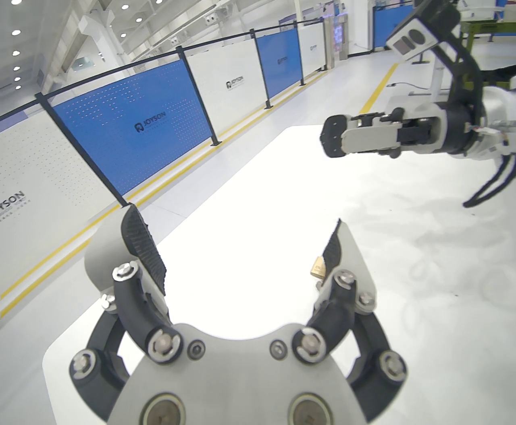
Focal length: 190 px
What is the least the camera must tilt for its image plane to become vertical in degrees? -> 40 degrees
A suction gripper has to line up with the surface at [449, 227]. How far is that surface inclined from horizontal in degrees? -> 0 degrees
